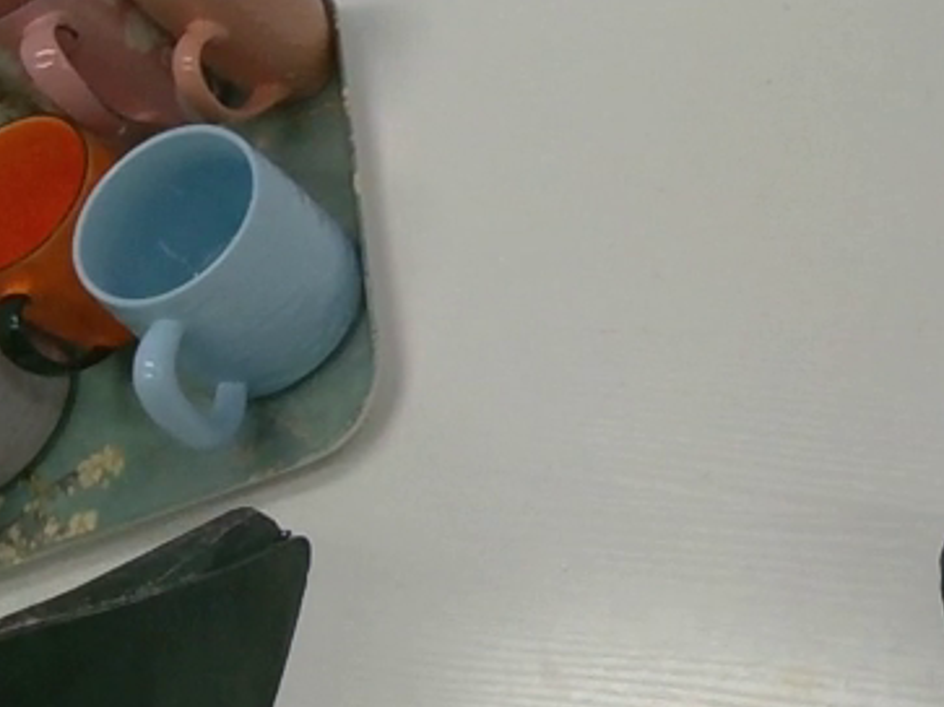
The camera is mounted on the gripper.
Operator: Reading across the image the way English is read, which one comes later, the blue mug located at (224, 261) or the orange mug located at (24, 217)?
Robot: the blue mug
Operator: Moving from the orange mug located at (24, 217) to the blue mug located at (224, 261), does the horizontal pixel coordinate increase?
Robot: yes
